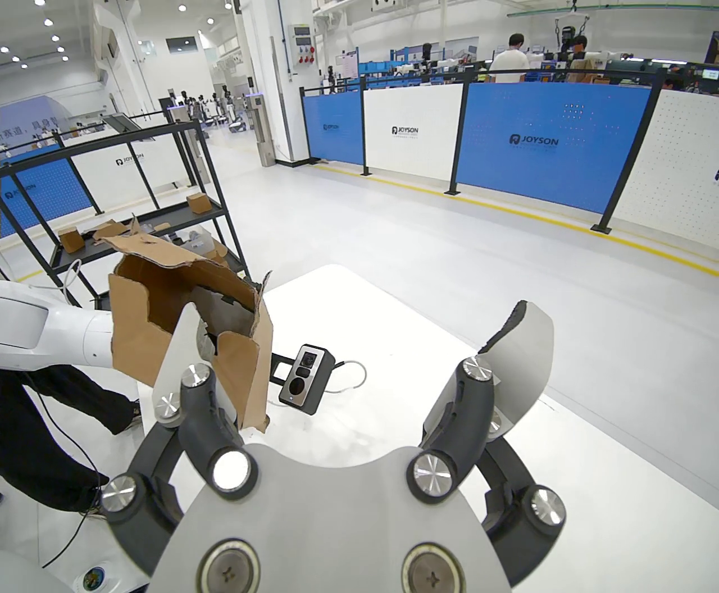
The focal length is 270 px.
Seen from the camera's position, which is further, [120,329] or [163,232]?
[163,232]

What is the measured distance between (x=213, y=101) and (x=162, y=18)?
53.77 inches

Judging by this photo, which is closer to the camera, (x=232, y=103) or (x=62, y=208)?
(x=62, y=208)

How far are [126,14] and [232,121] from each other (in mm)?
2001

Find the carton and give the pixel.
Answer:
(169, 304)

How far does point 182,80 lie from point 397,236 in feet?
16.228

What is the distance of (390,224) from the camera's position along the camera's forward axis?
2515 mm

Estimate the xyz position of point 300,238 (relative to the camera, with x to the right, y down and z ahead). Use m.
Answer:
(-0.369, -0.485, 2.428)

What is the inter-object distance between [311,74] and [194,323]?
496.0cm

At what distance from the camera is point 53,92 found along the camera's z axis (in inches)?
146.08

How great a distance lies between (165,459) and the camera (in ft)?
0.261

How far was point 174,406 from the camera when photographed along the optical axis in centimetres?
8.4

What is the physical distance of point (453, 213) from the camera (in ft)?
8.505

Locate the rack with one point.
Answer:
[140, 219]

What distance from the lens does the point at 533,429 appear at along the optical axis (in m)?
0.408

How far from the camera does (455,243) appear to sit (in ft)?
6.998

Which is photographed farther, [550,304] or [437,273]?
[437,273]

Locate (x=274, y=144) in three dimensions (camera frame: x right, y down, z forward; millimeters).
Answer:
(-1072, -2442, 4376)

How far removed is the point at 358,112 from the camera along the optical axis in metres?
3.403
